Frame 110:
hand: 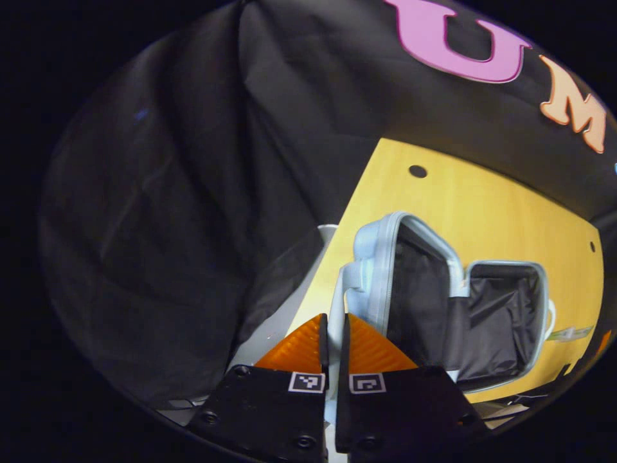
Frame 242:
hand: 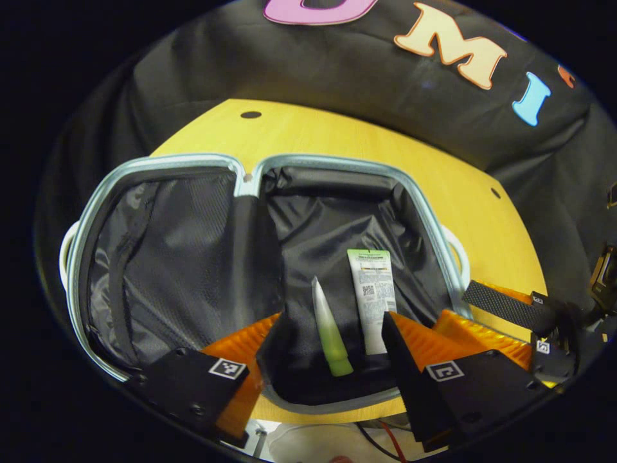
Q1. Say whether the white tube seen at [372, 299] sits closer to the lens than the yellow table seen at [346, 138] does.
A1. yes

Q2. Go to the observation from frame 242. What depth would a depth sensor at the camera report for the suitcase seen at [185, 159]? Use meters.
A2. 0.219

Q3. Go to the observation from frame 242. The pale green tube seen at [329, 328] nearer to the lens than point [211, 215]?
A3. yes

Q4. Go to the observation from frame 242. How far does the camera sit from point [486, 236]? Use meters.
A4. 0.363

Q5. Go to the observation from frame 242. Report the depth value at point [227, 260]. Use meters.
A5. 0.163

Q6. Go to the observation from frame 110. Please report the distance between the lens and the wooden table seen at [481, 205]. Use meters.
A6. 0.414

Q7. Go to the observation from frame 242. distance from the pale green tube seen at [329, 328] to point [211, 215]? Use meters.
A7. 0.181

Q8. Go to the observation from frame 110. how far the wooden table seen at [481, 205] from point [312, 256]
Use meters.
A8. 0.884

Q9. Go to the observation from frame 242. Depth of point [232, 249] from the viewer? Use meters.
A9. 0.167

